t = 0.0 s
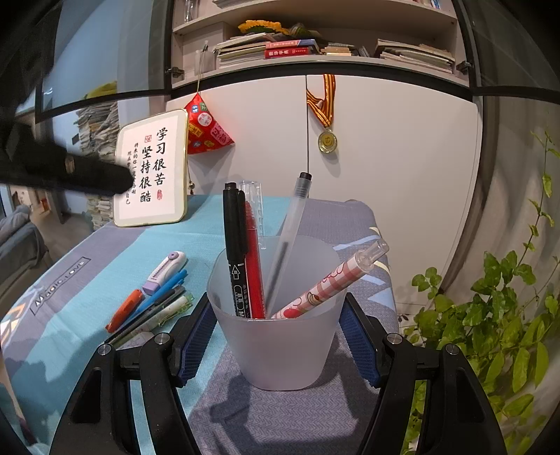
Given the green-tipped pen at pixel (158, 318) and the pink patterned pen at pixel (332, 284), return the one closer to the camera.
pink patterned pen
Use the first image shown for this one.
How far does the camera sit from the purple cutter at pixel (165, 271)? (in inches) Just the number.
9.3
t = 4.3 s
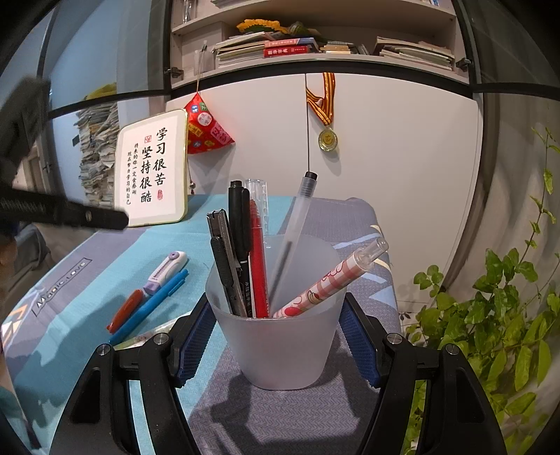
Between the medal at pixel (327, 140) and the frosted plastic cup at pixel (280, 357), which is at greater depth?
medal
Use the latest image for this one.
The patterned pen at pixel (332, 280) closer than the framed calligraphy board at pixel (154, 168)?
Yes
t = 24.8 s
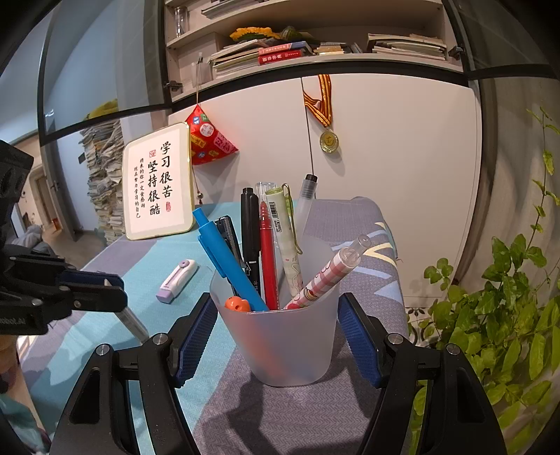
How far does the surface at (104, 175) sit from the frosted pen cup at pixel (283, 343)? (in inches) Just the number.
59.0
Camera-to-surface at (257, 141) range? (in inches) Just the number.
23.9
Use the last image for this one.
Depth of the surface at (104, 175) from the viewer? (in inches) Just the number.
39.3
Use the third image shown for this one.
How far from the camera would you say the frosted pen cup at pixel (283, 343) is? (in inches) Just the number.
4.0
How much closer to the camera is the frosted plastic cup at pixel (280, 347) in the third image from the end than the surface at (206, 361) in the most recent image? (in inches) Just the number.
2.7
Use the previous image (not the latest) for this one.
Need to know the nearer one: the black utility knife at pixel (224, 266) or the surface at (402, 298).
black utility knife at pixel (224, 266)
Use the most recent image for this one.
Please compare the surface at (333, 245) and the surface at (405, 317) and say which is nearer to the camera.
surface at (405, 317)
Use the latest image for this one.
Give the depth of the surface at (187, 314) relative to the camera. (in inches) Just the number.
8.6
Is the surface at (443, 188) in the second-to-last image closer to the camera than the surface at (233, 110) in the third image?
Yes
